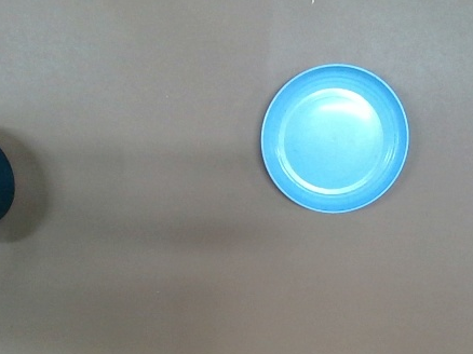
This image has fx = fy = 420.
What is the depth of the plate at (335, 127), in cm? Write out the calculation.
True size ≈ 19.7 cm
Edge pixels: (335, 64), (335, 212)
Size in the image = 212 - 64 = 148 px
Depth = focal length * true size / size in the image = 420 * 19.7 / 148 = 55.9 cm
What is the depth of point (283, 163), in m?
0.582
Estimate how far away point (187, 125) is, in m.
0.584
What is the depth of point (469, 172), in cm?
58.8
